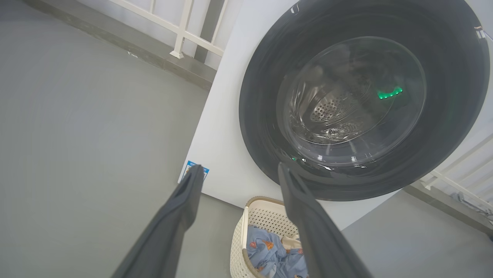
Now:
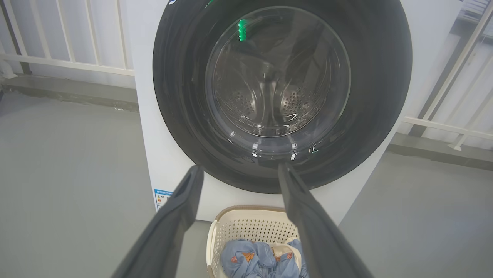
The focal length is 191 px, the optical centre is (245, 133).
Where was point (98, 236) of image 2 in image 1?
[115, 193]
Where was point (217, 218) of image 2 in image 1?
[247, 205]
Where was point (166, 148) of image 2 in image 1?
[220, 128]
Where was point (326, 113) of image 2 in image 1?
[379, 141]
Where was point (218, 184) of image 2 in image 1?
[253, 173]
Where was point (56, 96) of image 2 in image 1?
[63, 17]
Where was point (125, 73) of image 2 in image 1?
[149, 17]
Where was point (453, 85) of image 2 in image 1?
hidden
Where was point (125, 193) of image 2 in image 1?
[141, 152]
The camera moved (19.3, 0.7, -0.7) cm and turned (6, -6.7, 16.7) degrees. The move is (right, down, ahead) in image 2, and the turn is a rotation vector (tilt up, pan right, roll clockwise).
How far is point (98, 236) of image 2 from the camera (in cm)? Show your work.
Same point in image 1: (115, 193)
Lens distortion: too large to triangulate
Estimated depth ≈ 52.0 cm
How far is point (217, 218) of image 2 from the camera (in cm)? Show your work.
Same point in image 1: (247, 205)
Lens distortion: small
Without the rotation = (247, 205) rotated by (-6, 6.7, -16.7) degrees = (295, 223)
Shift in x = 295 - 217 = 78 px
Pixels from centre = 295 - 245 = 50 px
Depth = (focal length * move right - pixels from centre * move ahead) / shift = (191 * 19.3 - 50 * (-0.7)) / 78 = (3686.3 - (-35)) / 78 = 3721.3 / 78 = 47.7 cm
